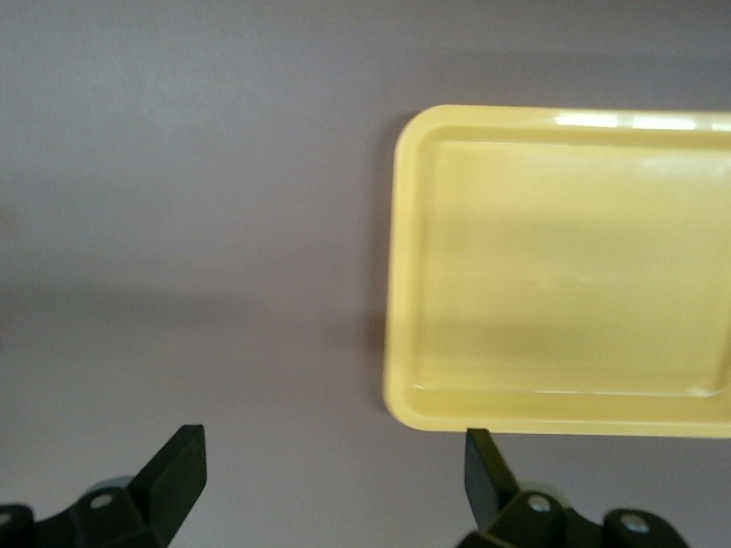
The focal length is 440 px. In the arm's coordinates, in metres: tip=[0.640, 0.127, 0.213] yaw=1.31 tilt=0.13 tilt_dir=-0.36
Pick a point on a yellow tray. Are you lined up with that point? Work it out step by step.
Yellow tray: pixel (560, 270)
Spot straight below the gripper: (356, 284)
Error right in the image ≈ 0.172 m
Error up in the image ≈ 0.010 m
Image right, in the arm's axes = (cos(yaw), sin(yaw)) = (cos(1.31), sin(1.31)) = (0.258, 0.966)
Image up, in the arm's axes = (-sin(yaw), cos(yaw)) = (-0.966, 0.258)
Move = error right × image right + error up × image up = 0.172 × (0.258, 0.966) + 0.010 × (-0.966, 0.258) = (0.035, 0.169) m
Goal = tip + move = (0.640, 0.127) + (0.035, 0.169) = (0.675, 0.296) m
Distance to move = √(0.035² + 0.169²) = 0.173 m
Lined up (within 0.02 m)? 0.173 ≥ 0.02, so no
